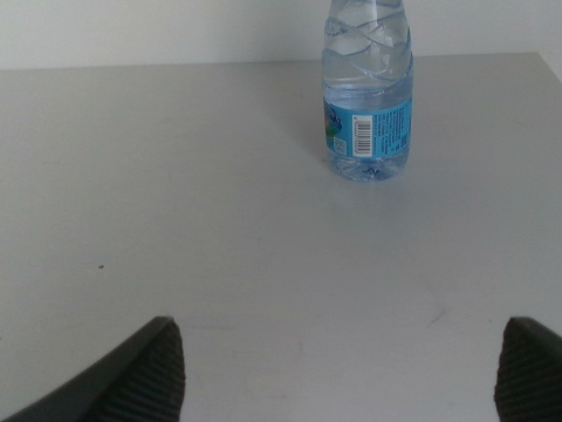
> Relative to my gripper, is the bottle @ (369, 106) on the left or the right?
right
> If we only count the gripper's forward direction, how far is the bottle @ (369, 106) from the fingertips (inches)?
10.8 inches
